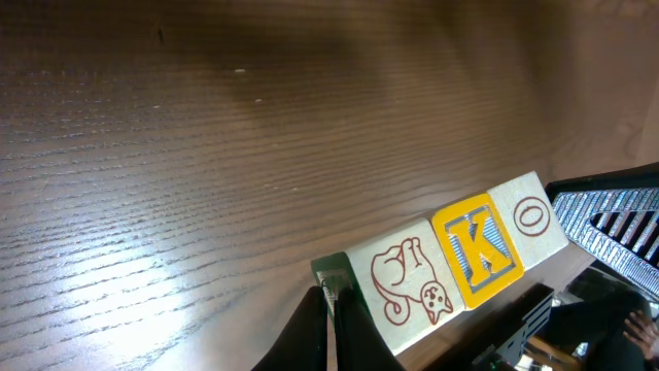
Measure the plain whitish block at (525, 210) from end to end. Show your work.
Actual size ≈ 2.9 cm
Opposite edges: (511, 180), (547, 257)
Size in the image = √((547 - 511)² + (257 - 180)²) = 85 px
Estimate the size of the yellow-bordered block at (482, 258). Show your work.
Actual size ≈ 3.0 cm
Opposite edges: (459, 202), (496, 291)
Size in the image = √((496 - 459)² + (291 - 202)²) = 96 px
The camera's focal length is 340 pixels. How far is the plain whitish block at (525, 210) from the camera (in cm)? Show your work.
Depth = focal length · actual size / size in the image = 340 · 2.9 / 85 = 11.6 cm
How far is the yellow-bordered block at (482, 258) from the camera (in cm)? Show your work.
Depth = focal length · actual size / size in the image = 340 · 3.0 / 96 = 10.6 cm
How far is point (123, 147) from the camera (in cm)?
14.6
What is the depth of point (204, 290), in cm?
18.7
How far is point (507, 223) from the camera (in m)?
0.111
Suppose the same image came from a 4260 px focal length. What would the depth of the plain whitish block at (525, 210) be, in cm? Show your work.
Depth = focal length · actual size / size in the image = 4260 · 2.9 / 85 = 145.3 cm
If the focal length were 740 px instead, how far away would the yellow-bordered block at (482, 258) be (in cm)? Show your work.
Depth = focal length · actual size / size in the image = 740 · 3.0 / 96 = 23.1 cm
